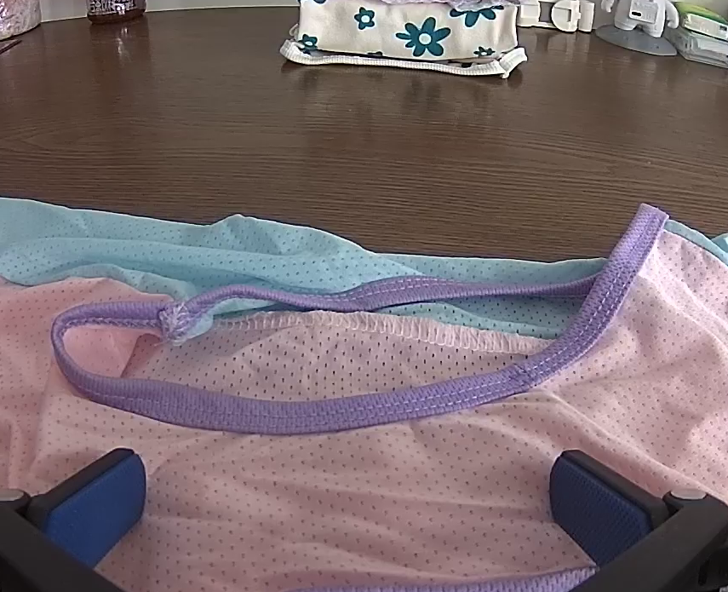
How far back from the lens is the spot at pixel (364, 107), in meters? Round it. 0.36 m
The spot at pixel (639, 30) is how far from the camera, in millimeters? 541 mm
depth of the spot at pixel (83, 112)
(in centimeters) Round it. 37 cm
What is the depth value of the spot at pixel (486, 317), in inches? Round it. 8 in
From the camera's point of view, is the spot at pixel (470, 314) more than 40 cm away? no
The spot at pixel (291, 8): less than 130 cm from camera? yes
